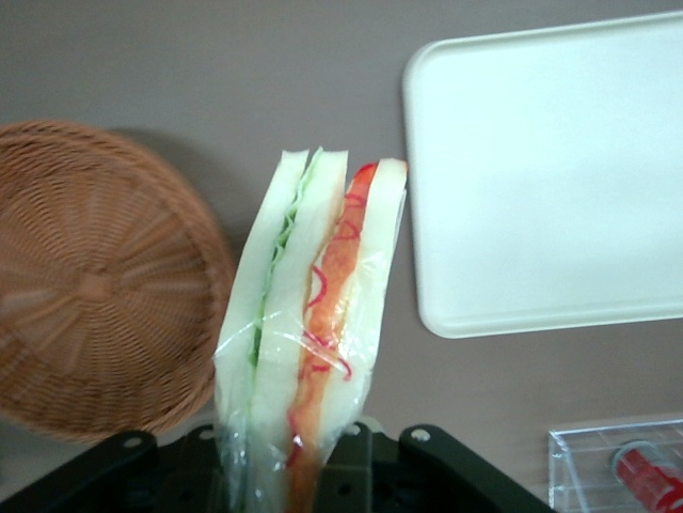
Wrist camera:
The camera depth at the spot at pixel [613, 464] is 45 centimeters.
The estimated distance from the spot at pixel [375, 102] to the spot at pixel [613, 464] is 46 centimeters.
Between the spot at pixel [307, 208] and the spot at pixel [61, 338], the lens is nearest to the spot at pixel [307, 208].
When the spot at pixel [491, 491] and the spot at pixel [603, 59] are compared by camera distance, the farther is the spot at pixel [603, 59].
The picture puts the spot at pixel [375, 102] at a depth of 36 centimeters.
